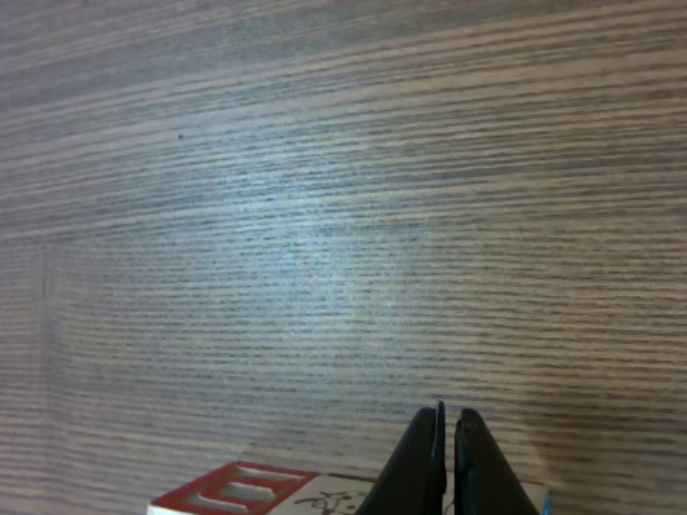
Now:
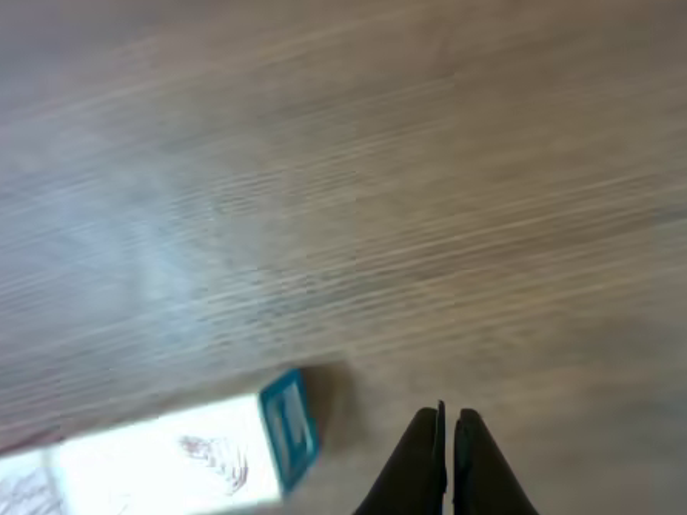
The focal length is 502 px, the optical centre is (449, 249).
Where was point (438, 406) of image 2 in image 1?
on the gripper
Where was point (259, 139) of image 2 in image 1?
[557, 180]
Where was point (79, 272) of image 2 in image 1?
[296, 290]
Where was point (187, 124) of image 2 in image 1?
[466, 140]
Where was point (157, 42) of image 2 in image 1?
[453, 30]
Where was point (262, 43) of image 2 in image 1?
[591, 53]
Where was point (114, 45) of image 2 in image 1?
[400, 27]
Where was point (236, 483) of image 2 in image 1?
out of view
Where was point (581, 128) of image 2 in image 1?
out of view
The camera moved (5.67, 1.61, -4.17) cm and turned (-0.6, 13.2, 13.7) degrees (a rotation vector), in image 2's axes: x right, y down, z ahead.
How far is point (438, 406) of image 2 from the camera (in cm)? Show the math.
Same point in image 1: it moves with the camera, so can't triangulate
Depth ≈ 16.3 cm
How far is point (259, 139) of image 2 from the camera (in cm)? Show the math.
Same point in image 1: (557, 180)
Lens distortion: small
With the camera's turn undone = (557, 180) rotated by (0.6, -13.2, -13.7) degrees = (421, 166)
Shift in x = 421 − 259 = 162 px
Pixels from centre = 421 − 449 = -28 px
Depth = (focal length × move right − pixels from centre × move ahead) ÷ shift = (502 × 5.67 − (-28) × (-4.17)) ÷ 162 = (2846.34 − 116.76) ÷ 162 = 2729.58 ÷ 162 = 16.8 cm
